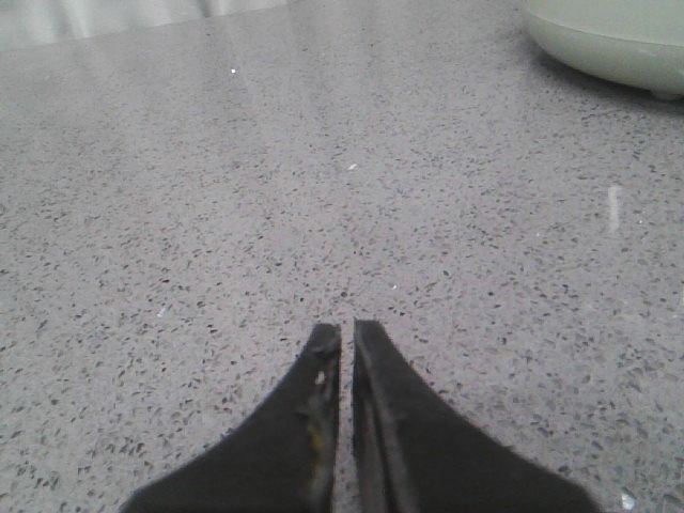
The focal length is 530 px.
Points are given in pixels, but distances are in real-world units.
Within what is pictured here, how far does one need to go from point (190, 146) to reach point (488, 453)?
0.956ft

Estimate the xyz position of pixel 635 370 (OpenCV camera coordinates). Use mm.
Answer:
(84, 39, 153)

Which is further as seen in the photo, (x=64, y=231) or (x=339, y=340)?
(x=64, y=231)

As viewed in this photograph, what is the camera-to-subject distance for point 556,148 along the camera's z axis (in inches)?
10.16

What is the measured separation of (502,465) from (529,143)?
23.0 cm

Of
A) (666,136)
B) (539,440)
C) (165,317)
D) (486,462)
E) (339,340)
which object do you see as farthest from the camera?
(666,136)

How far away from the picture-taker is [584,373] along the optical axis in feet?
0.507

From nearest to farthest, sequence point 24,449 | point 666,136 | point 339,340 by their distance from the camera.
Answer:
point 339,340 < point 24,449 < point 666,136

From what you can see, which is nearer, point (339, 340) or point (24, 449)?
point (339, 340)

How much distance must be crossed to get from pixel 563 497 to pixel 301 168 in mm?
239

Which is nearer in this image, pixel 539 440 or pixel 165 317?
pixel 539 440

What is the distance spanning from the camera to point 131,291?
0.710 feet

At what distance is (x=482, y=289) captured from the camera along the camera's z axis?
0.188 m

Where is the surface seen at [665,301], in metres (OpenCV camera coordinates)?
(0.104, 0.022, 0.172)

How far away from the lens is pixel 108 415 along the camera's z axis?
167 millimetres

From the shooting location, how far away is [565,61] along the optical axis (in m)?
0.300

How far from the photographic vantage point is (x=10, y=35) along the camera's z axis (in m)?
0.598

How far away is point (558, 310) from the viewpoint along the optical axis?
0.175m

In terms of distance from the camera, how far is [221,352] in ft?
0.596

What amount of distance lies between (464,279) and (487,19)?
32.5cm

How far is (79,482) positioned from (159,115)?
0.276m

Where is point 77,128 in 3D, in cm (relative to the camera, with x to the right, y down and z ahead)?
(-18.7, -7.5, 37.4)

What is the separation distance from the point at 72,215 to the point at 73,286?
0.065 metres
